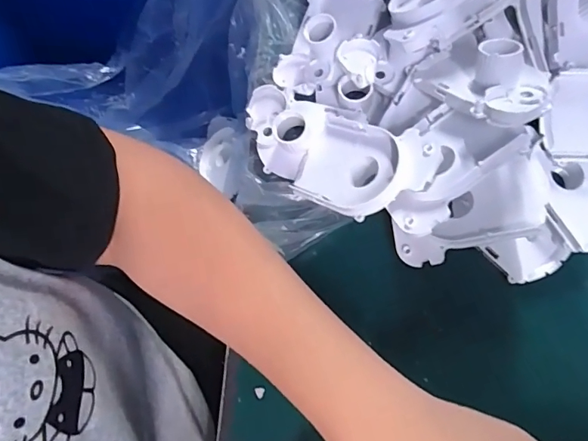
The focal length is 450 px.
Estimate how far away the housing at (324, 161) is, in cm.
33.0
